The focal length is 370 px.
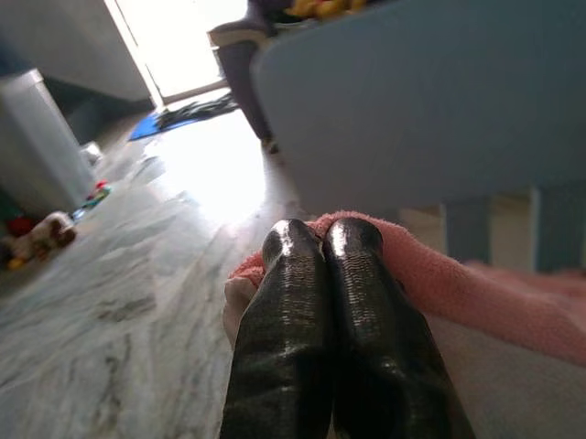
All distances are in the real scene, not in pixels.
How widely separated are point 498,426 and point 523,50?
32.2 cm

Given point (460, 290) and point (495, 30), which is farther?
point (495, 30)

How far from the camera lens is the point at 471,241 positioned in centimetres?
39.4

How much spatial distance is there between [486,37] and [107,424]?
0.991m

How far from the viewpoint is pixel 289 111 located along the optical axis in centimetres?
35.1

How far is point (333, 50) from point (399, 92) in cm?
6.9

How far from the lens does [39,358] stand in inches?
39.78

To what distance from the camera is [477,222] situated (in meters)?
0.386

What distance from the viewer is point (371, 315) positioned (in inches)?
2.38

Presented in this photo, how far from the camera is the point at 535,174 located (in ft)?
1.149

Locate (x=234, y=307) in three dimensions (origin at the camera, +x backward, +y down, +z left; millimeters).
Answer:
(-105, 25, 17)

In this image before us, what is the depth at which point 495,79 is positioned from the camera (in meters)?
0.316

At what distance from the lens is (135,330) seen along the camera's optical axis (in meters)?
1.001

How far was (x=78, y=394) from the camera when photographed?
897 millimetres

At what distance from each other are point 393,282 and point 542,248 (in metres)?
0.403

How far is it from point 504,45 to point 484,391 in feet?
1.026

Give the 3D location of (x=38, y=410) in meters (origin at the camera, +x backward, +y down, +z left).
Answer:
(-0.892, 0.457, 0.620)

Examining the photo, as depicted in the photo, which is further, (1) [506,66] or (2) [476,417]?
(1) [506,66]

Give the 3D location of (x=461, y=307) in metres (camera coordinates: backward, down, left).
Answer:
(-0.097, 0.023, -0.044)

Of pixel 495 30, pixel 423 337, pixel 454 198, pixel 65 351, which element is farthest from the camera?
pixel 65 351

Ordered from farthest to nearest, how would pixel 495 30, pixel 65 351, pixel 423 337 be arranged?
1. pixel 65 351
2. pixel 495 30
3. pixel 423 337

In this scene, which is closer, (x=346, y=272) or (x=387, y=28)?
(x=346, y=272)

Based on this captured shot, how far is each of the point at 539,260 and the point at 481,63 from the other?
223 mm
